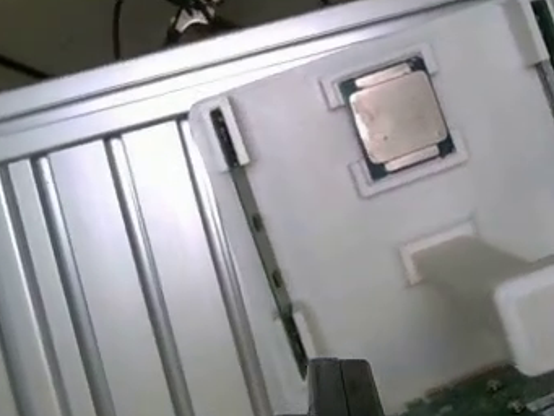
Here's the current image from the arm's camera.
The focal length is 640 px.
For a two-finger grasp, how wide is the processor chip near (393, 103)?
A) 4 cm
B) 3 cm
A) 4 cm
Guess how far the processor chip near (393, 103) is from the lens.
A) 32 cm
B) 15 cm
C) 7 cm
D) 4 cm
A) 32 cm
